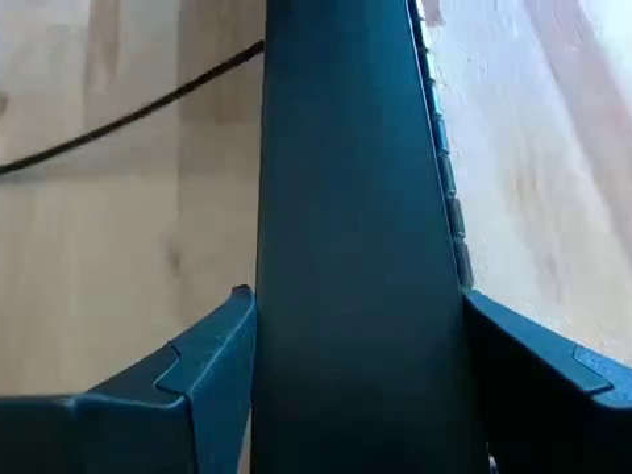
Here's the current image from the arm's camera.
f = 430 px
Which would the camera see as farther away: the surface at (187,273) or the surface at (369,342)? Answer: That's the surface at (187,273).
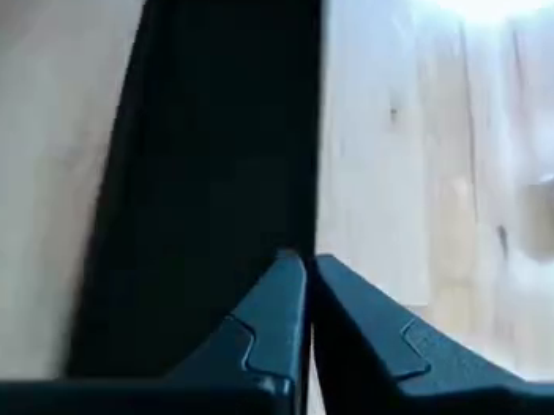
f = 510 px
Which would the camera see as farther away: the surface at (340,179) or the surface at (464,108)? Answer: That's the surface at (464,108).
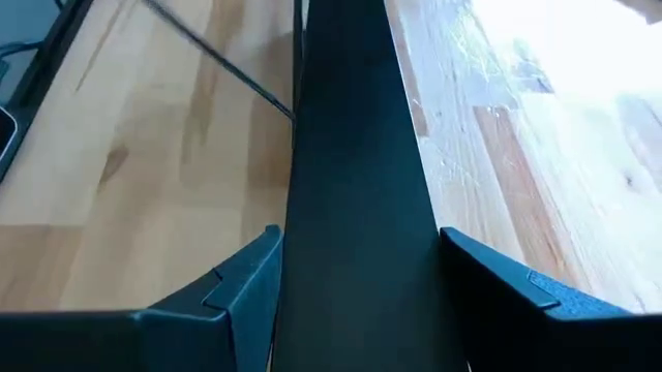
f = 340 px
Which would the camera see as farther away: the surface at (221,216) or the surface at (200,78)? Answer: That's the surface at (200,78).
